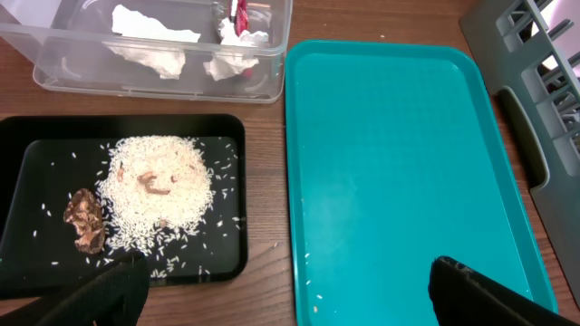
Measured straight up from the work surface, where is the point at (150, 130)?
Measured up from the work surface, the point at (150, 130) is at 16 mm.
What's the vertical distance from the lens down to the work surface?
The lens's height over the work surface is 350 mm.
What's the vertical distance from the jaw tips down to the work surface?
The tool tip's height over the work surface is 249 mm.
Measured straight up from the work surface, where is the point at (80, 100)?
Relative to the work surface, the height of the point at (80, 100) is 0 mm.
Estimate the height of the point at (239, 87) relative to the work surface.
Relative to the work surface, the height of the point at (239, 87) is 27 mm.
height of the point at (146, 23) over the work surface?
Relative to the work surface, the height of the point at (146, 23) is 24 mm.
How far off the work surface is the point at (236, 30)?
Measured up from the work surface, the point at (236, 30) is at 50 mm.
